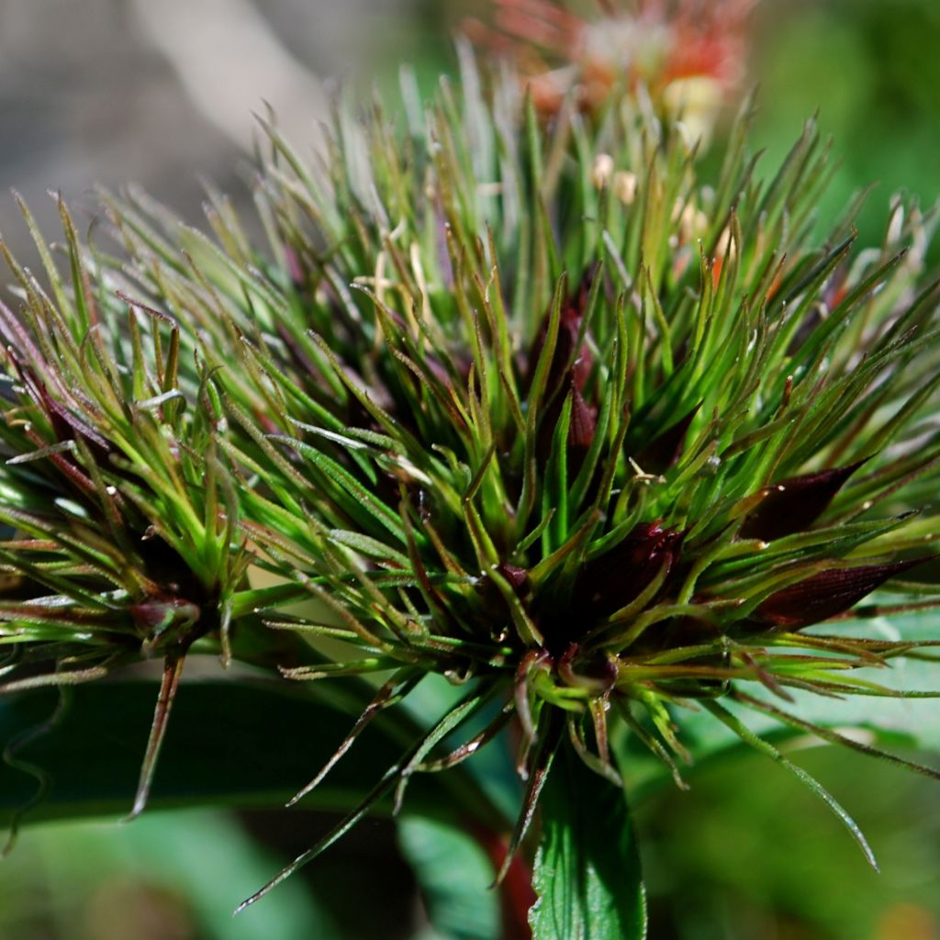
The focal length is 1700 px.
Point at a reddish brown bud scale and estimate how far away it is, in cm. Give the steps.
Location: (825, 593)
Edges: (755, 620), (925, 557)
Size in the image = sqrt((925 - 755)**2 + (620 - 557)**2) = 181 px
True size ~ 1.3 cm
Distance = focal length * true size / size in the image = 1700 * 1.3 / 181 = 12.2 cm
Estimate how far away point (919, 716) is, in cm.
15.1
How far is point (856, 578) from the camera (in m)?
0.12
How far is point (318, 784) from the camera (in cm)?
14.8
